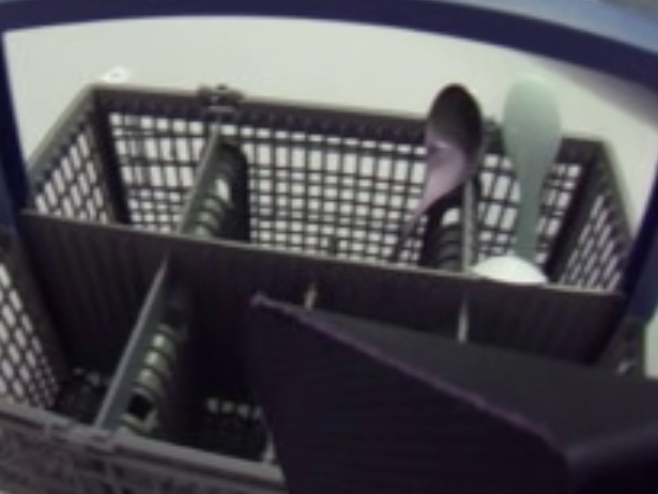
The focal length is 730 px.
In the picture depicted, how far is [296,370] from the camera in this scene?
0.319ft

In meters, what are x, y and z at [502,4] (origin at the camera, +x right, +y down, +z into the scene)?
(0.041, -0.050, 0.152)

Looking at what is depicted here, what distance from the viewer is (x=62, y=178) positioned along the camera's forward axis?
27.3 cm

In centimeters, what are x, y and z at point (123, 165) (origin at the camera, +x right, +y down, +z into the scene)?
(-8.8, -3.5, 30.2)

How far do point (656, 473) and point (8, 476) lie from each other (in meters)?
0.243

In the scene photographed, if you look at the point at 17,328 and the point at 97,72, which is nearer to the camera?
the point at 17,328

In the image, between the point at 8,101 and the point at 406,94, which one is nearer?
the point at 8,101

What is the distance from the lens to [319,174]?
302 millimetres

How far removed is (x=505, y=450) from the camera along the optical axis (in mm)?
58

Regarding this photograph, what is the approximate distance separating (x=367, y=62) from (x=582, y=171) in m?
0.243

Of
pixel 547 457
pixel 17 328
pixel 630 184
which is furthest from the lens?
pixel 630 184

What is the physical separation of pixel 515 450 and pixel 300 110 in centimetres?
23.5

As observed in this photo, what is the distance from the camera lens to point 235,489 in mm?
194

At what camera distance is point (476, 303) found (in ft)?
0.767

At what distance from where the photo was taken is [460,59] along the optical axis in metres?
0.500

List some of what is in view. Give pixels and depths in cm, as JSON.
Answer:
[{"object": "pale utensil", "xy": [531, 136], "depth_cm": 26.9}, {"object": "dark spoon", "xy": [447, 149], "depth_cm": 26.7}]

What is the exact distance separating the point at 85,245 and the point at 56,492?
0.092 meters

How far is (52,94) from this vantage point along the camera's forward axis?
464 mm
